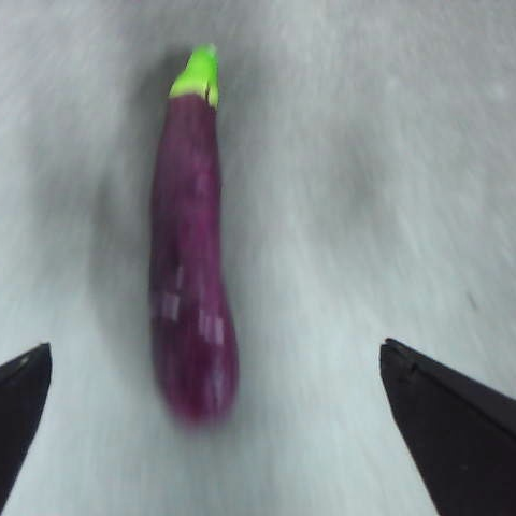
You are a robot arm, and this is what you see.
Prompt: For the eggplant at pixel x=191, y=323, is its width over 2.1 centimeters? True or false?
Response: true

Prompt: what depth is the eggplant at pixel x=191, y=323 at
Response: The depth is 20.6 centimeters.

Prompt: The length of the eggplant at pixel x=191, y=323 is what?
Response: Roughly 16.0 centimeters at its longest.

